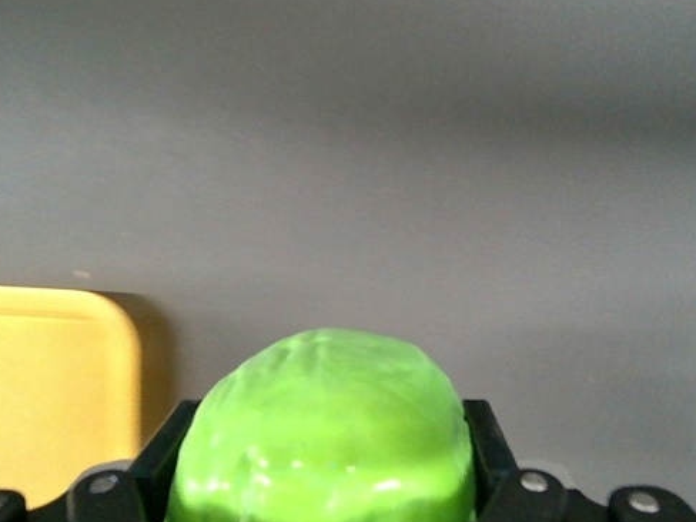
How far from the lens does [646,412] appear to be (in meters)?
0.343

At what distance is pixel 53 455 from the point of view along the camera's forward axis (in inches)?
14.38

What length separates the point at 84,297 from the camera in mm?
326

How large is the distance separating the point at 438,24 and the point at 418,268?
14.9cm

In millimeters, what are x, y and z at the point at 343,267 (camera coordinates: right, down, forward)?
(-3, 4, 343)

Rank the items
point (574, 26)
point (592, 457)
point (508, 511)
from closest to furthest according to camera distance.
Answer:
point (508, 511) < point (574, 26) < point (592, 457)

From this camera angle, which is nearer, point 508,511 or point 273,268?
point 508,511

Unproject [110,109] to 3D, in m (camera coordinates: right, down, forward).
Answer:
(-0.148, -0.095, 0.342)

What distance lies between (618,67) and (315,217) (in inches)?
8.04

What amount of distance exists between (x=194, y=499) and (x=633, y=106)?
0.326 meters

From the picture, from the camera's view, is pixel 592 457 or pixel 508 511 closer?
pixel 508 511

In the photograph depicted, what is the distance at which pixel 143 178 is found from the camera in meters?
0.345

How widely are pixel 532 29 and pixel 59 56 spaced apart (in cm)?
29.3

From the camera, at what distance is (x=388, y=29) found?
328 millimetres

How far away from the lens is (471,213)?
33.6 centimetres

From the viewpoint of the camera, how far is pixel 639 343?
338 mm

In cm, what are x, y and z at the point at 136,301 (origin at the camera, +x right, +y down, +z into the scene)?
(-13.4, 2.5, 35.4)

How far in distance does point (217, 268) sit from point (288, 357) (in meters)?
0.234

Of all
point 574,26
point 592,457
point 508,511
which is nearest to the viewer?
point 508,511

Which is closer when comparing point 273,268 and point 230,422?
point 230,422

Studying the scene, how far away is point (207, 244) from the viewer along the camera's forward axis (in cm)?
34.7

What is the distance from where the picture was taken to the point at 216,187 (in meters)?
0.343

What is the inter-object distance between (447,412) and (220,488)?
0.161 ft
